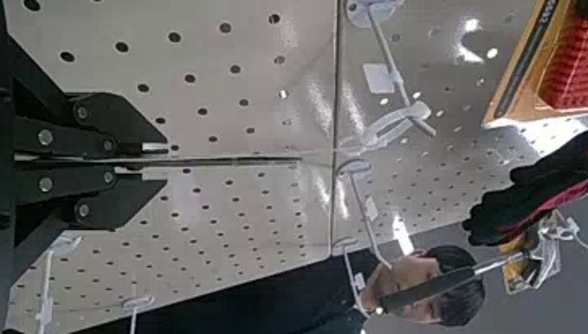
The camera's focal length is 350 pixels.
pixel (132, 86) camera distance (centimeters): 22.0
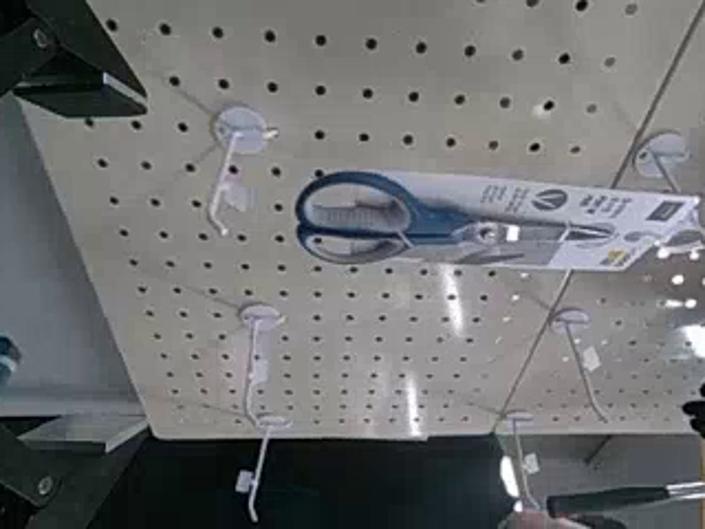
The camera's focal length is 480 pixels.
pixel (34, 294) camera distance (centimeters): 45.2
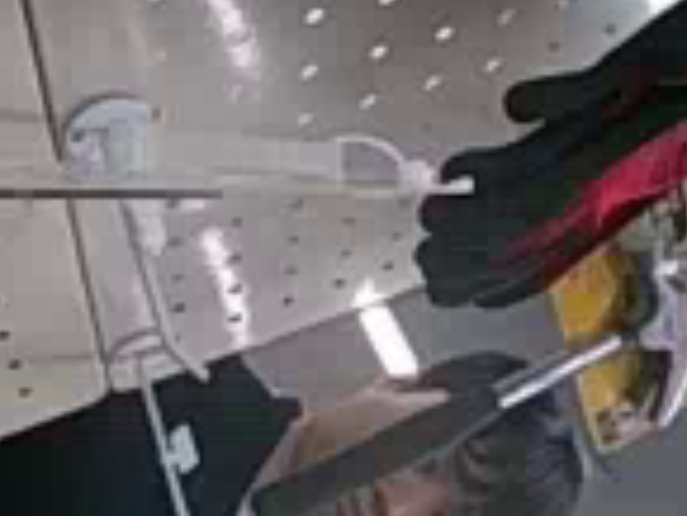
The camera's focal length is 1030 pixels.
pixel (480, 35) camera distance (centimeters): 41.6
